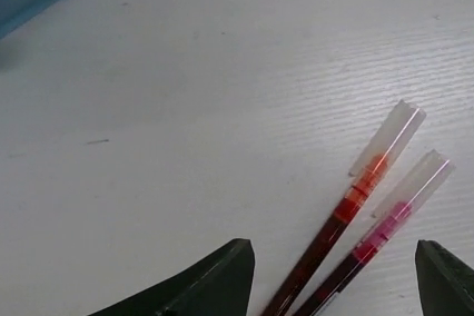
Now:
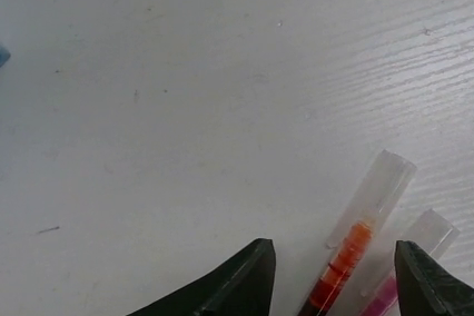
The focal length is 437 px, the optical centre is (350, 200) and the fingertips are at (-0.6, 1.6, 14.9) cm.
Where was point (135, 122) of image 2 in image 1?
[193, 57]
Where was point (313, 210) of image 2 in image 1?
[342, 143]
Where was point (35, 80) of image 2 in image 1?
[102, 8]
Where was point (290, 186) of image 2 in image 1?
[324, 122]
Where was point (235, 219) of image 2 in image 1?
[275, 146]
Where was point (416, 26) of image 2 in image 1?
[429, 11]
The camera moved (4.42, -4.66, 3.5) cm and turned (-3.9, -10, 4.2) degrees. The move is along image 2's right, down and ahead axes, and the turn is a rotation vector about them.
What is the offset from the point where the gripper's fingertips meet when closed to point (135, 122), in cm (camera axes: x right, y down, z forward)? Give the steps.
In image 1: (193, 57)
Lens distortion: small
Corrected for the turn = (193, 57) rotated by (3.9, 10, -4.2) degrees = (261, 40)
Disparity in x = 261 − 135 = 126 px
Pixels from centre = 261 − 350 = -89 px
Depth = (focal length × move right − pixels from centre × move ahead) ÷ disparity = (437 × 4.42 − (-89) × 3.5) ÷ 126 = (1931.54 − (-311.5)) ÷ 126 = 2243.04 ÷ 126 = 17.8 cm
Right of the camera = (x − centre x) × depth ÷ focal length = (135 − 350) × 17.8 ÷ 437 = -8.8 cm
Down from the camera = (y − centre y) × depth ÷ focal length = (122 − 200) × 17.8 ÷ 437 = -3.2 cm
From the fingertips = (right, down, depth) − fingertips = (-8.8, -3.2, 17.8) − (-0.6, 1.6, 14.9) = (-8.2, -4.8, 2.9) cm
Is that point where the fingertips would close? no
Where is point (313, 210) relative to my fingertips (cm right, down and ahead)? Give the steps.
In image 1: (342, 143)
Lens distortion: small
Corrected for the turn = (342, 143) rotated by (3.9, 10, -4.2) degrees = (414, 109)
Disparity in x = 414 − 313 = 101 px
Pixels from centre = 414 − 350 = 64 px
Depth = (focal length × move right − pixels from centre × move ahead) ÷ disparity = (437 × 4.42 − 64 × 3.5) ÷ 101 = (1931.54 − 224) ÷ 101 = 1707.54 ÷ 101 = 16.9 cm
Right of the camera = (x − centre x) × depth ÷ focal length = (313 − 350) × 16.9 ÷ 437 = -1.4 cm
Down from the camera = (y − centre y) × depth ÷ focal length = (210 − 200) × 16.9 ÷ 437 = 0.4 cm
From the fingertips = (right, down, depth) − fingertips = (-1.4, 0.4, 16.9) − (-0.6, 1.6, 14.9) = (-0.8, -1.2, 2.0) cm
Is that point where the fingertips would close? no
